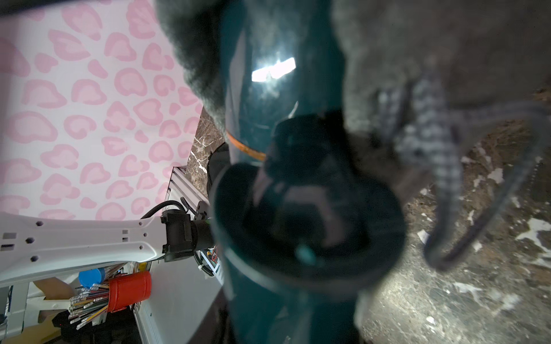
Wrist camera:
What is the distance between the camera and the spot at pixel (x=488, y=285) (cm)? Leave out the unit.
19.1
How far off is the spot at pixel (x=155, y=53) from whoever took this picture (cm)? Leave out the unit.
52.9
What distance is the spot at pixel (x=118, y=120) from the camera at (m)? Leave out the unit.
0.525
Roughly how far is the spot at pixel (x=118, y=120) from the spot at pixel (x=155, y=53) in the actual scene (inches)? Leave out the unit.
7.8
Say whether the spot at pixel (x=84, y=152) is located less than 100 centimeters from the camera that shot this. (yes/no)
yes
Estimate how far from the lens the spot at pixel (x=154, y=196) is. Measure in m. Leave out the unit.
0.657
